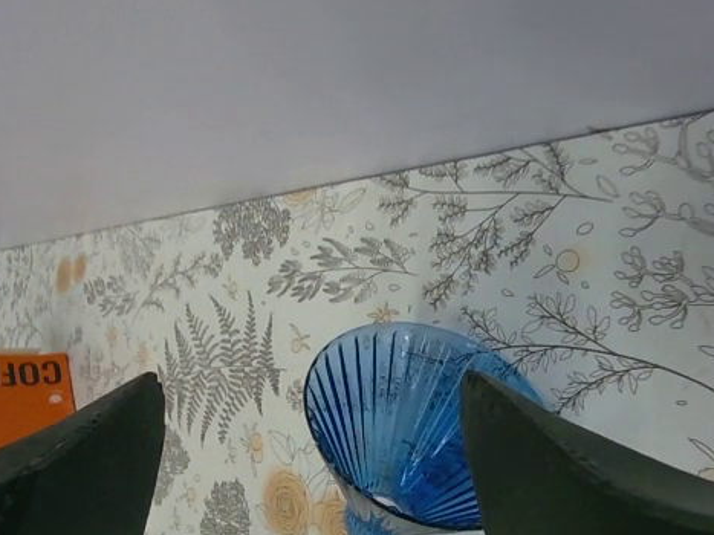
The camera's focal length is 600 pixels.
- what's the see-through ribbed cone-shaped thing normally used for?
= brewing pour-over coffee
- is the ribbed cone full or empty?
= empty
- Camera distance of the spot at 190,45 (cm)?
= 19.0
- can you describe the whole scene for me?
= a clear blue ribbed cone sits between two dark gripper fingers on a surface printed with ferns, leafy sprigs and flowers. part of an orange item with lettering shows at the left edge, and a plain pale grey area fills the top.
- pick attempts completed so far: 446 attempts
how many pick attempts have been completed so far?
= 446 attempts have been completed so far.
